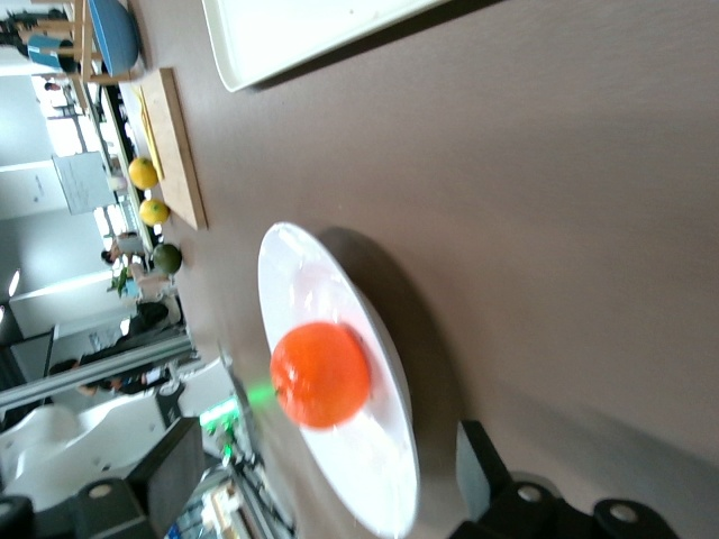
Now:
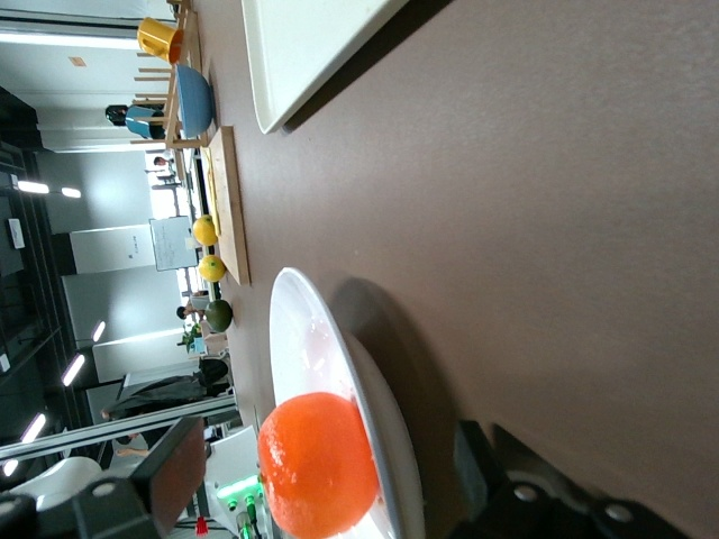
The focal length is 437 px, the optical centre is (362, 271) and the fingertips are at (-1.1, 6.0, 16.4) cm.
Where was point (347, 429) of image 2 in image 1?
[345, 347]
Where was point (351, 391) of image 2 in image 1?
[339, 317]
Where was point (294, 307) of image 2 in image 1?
[285, 254]
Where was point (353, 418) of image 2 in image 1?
[348, 338]
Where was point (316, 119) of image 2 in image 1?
[290, 87]
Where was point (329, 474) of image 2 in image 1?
[335, 380]
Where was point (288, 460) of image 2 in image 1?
[302, 375]
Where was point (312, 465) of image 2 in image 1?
[322, 375]
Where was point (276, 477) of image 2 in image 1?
[295, 388]
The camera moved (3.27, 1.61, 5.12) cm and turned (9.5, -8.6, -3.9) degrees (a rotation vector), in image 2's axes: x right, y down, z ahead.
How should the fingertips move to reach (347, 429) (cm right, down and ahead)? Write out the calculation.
In image 1: (345, 347)
Lens distortion: small
With the camera's turn undone = (345, 347) rotated by (-9.5, 8.6, 3.9) degrees = (404, 426)
Shift in x = 404 - 347 = 57 px
Pixels from centre = 404 - 362 = 42 px
Depth = (focal length × move right - pixels from centre × move ahead) / shift = (437 × 3.27 - 42 × 5.12) / 57 = (1428.99 - 215.04) / 57 = 1213.95 / 57 = 21.3 cm
Right of the camera = (x - centre x) × depth / focal length = (347 - 362) × 21.3 / 437 = -0.7 cm
Down from the camera = (y - centre y) × depth / focal length = (429 - 271) × 21.3 / 437 = 7.7 cm
From the fingertips = (right, down, depth) - fingertips = (-0.7, 7.7, 21.3) - (-1.1, 6.0, 16.4) = (0.4, 1.7, 4.9) cm
Would closing now pinch that exact spot? no
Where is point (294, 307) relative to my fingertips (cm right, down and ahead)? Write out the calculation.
In image 1: (285, 254)
Lens distortion: small
With the camera's turn undone = (285, 254) rotated by (-9.5, 8.6, 3.9) degrees = (350, 324)
Shift in x = 350 - 294 = 56 px
Pixels from centre = 350 - 362 = -12 px
Depth = (focal length × move right - pixels from centre × move ahead) / shift = (437 × 3.27 - (-12) × 5.12) / 56 = (1428.99 - (-61.44)) / 56 = 1490.43 / 56 = 26.6 cm
Right of the camera = (x - centre x) × depth / focal length = (294 - 362) × 26.6 / 437 = -4.1 cm
Down from the camera = (y - centre y) × depth / focal length = (307 - 271) × 26.6 / 437 = 2.2 cm
From the fingertips = (right, down, depth) - fingertips = (-4.1, 2.2, 26.6) - (-1.1, 6.0, 16.4) = (-3.0, -3.8, 10.2) cm
Would closing now pinch that exact spot? no
